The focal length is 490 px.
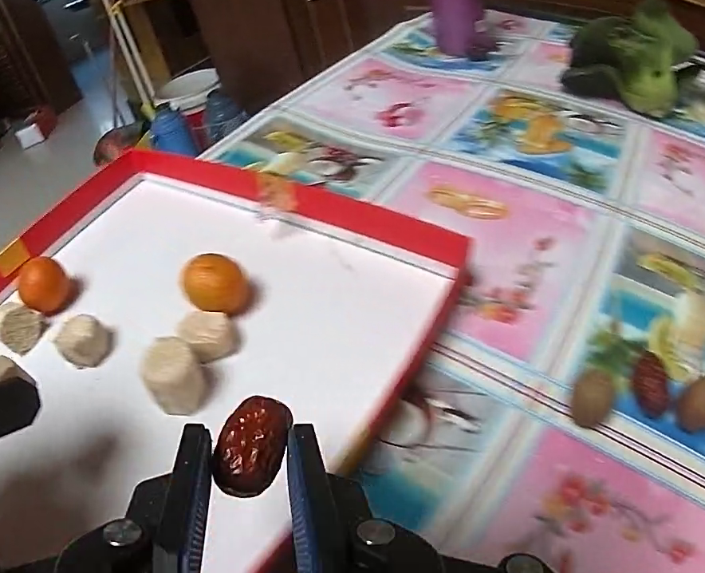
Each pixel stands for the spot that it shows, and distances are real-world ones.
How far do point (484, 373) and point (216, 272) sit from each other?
130 millimetres

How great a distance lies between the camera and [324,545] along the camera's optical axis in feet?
0.248

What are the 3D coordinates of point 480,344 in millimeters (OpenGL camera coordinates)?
(59, -25, -219)

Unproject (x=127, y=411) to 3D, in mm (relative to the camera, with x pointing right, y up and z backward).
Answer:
(-101, -57, -201)

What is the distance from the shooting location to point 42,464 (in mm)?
182

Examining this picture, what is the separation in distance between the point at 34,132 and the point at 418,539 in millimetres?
3399

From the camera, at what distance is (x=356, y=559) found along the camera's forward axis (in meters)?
0.074

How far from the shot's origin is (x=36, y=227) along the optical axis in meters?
0.276

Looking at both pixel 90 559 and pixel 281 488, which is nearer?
pixel 90 559

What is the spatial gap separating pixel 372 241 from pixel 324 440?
0.373ft

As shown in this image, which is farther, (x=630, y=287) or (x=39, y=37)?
(x=39, y=37)

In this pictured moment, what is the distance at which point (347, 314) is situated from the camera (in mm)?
235

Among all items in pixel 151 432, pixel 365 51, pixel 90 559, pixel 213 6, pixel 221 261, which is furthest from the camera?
pixel 213 6

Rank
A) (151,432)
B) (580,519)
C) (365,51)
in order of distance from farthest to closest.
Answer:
(365,51) > (151,432) > (580,519)

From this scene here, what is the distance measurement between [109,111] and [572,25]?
2914mm

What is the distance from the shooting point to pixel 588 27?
0.317 m

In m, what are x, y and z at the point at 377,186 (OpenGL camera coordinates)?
(0.018, 0.065, -0.319)

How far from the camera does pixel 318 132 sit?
37.5 cm

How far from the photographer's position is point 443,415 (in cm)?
19.6

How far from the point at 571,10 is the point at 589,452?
1.195 meters

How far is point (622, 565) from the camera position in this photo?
13.9 cm

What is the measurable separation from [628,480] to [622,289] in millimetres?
103

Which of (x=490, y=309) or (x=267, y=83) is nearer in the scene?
(x=490, y=309)
